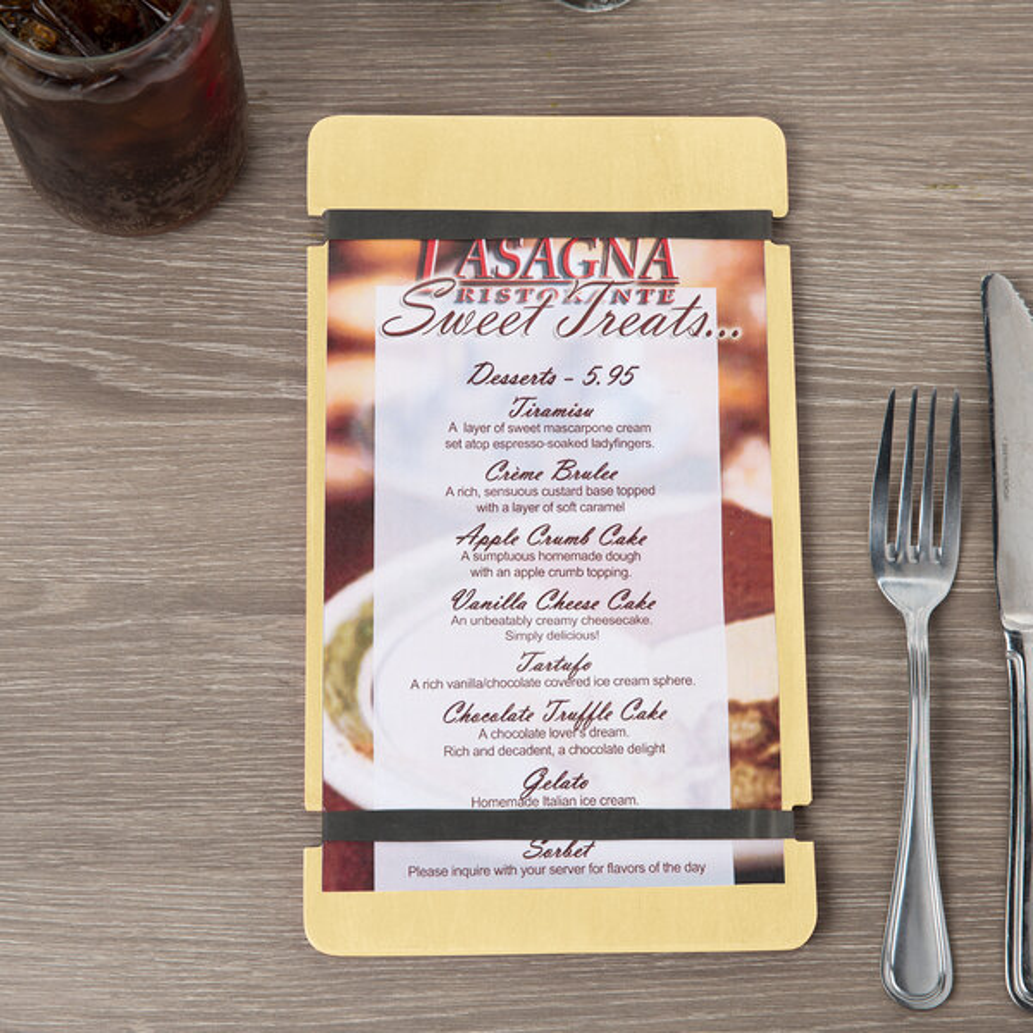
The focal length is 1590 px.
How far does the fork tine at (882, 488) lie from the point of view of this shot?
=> Roughly 497 mm
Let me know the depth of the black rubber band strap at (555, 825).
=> Roughly 485 mm
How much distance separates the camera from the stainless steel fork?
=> Roughly 493 mm
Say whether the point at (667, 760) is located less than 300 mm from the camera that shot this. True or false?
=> False
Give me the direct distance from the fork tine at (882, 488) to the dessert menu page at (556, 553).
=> Roughly 104 mm
